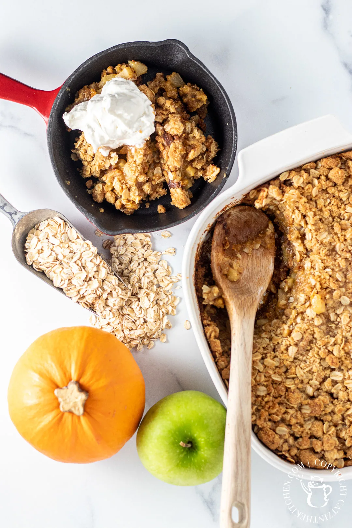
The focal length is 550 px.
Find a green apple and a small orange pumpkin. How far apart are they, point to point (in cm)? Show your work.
Green apple: at (183, 438), depth ≈ 45.3 cm
Small orange pumpkin: at (76, 395), depth ≈ 42.9 cm
Difference across the image ≈ 9.4 cm
Depth difference = 45.3 − 42.9 = 2.4 cm
Straight-line distance = √(difference across the image² + depth difference²) = √(9.4² + 2.4²) = 9.7 cm
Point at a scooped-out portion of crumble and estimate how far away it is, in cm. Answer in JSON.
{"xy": [158, 151], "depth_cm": 48.9}
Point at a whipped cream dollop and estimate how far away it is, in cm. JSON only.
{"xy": [114, 117], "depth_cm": 44.6}
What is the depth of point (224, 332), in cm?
48.1
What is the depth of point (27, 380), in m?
0.447
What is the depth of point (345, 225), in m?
0.459
